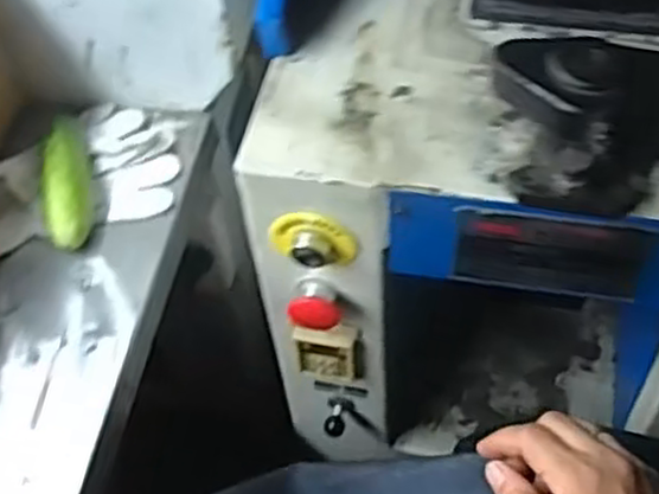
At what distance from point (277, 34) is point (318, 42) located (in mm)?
30

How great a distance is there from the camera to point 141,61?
2.576 feet

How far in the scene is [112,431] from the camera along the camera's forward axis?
0.647m

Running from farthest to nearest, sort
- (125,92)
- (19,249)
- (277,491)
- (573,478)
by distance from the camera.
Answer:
(125,92), (19,249), (277,491), (573,478)

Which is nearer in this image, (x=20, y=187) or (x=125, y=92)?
(x=20, y=187)

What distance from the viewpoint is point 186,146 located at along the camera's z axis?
2.596 feet

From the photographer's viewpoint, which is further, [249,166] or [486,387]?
[486,387]

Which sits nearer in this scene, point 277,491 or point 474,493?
point 474,493

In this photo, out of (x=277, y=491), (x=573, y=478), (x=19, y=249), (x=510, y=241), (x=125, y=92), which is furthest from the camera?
(x=125, y=92)

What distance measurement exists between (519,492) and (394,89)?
10.59 inches

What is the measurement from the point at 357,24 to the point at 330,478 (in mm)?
327

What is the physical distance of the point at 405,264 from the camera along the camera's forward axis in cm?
59.5

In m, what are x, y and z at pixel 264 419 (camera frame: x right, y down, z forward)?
(-0.076, 0.204, 1.026)

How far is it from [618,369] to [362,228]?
417 millimetres

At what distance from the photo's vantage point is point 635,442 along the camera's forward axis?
640 millimetres

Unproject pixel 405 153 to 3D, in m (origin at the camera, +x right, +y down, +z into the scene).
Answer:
(0.048, -0.059, 0.540)

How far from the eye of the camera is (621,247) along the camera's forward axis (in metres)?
0.530

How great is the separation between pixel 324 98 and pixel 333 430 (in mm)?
321

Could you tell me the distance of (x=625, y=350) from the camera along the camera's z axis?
2.798 ft

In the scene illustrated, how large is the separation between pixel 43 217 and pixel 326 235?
11.06 inches

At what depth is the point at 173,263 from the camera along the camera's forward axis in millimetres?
745

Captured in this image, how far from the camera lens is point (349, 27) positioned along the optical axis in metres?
0.615

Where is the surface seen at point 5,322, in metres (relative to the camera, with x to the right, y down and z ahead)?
(-0.257, 0.060, 0.688)
